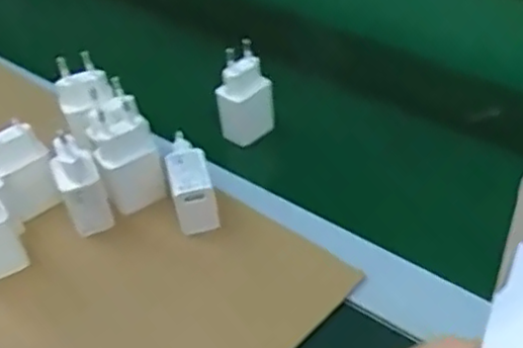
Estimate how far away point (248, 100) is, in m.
0.537
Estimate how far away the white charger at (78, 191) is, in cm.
47.0
